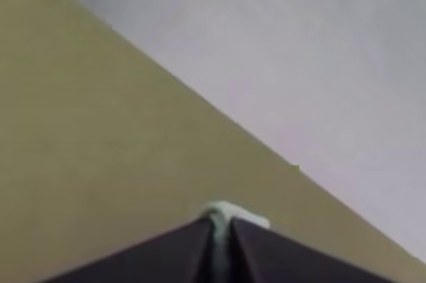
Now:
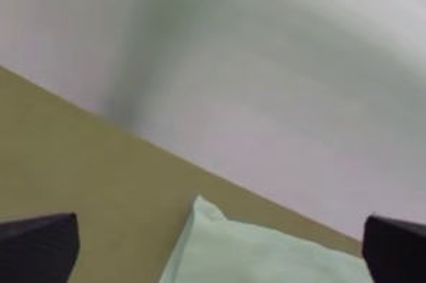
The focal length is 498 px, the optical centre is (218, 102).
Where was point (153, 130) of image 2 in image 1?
[137, 21]
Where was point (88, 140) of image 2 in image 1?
[21, 17]
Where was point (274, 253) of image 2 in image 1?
hidden
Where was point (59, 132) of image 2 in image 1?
out of view
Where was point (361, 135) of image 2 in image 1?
out of view
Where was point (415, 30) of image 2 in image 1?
out of view
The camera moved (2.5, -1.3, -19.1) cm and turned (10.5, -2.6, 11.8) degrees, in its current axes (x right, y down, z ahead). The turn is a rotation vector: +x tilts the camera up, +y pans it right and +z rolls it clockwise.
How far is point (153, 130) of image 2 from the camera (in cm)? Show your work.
Same point in image 1: (137, 21)
Lens distortion: small
With the camera's turn undone = (137, 21) rotated by (-10.5, 2.6, -11.8) degrees = (155, 128)
Disparity in x = 155 − 153 = 2 px, too small to triangulate
Depth by eye ≈ 53.2 cm
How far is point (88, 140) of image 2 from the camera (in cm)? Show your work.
Same point in image 1: (21, 17)
Lens distortion: too large to triangulate
Depth by eye ≈ 42.4 cm
